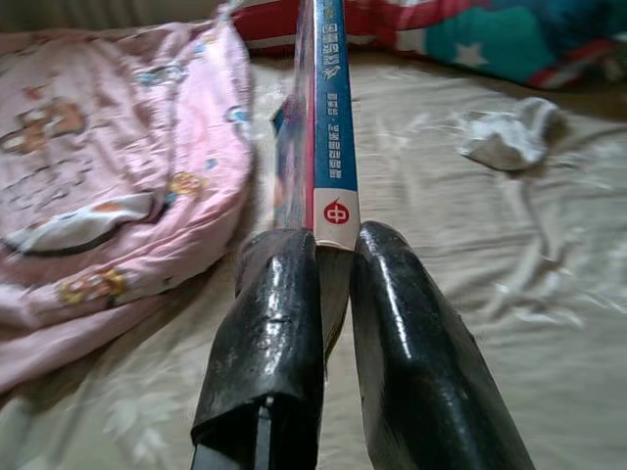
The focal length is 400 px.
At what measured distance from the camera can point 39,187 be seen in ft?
2.117

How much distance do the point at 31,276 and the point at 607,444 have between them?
60.6 centimetres

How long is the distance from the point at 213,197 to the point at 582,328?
0.473 meters

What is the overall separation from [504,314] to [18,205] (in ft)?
2.331

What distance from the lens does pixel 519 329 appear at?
0.418m

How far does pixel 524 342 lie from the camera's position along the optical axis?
0.406 m

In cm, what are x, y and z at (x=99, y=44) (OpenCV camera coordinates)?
(-58.8, -52.1, 108.8)

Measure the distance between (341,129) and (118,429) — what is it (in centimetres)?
38.6

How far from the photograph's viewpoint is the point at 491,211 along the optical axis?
557 millimetres

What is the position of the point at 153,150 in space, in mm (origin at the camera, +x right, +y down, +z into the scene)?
(-267, -137, 665)

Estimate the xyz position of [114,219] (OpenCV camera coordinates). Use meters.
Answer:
(-0.248, -0.014, 0.495)

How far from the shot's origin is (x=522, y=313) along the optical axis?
1.414ft

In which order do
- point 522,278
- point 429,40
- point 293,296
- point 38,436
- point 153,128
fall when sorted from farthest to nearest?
point 429,40 > point 153,128 > point 522,278 > point 38,436 > point 293,296

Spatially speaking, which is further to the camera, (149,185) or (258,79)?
(258,79)

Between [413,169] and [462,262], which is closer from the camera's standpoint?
[462,262]

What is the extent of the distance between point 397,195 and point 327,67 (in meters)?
0.474

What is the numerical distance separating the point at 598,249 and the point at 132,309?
22.43 inches

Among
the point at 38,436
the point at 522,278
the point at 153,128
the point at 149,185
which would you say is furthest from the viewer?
the point at 153,128

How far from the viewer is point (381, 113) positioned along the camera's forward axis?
763 millimetres

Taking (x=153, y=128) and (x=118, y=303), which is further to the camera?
(x=153, y=128)

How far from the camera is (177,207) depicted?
21.96 inches

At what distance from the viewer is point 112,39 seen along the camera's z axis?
1.106 metres

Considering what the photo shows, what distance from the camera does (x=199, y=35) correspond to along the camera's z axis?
1.038 metres
